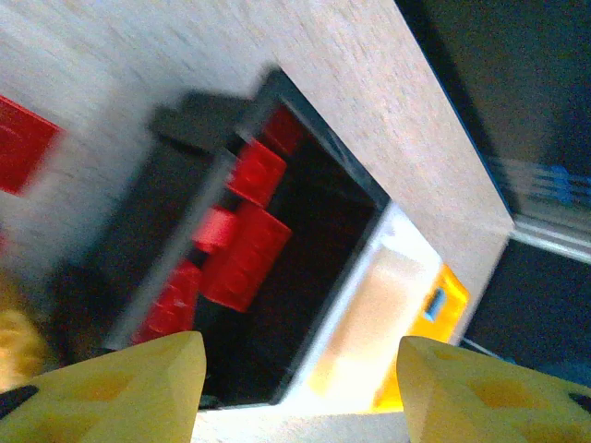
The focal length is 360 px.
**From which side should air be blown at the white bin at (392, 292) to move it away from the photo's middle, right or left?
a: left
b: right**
a

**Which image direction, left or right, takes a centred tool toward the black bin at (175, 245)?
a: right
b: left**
b

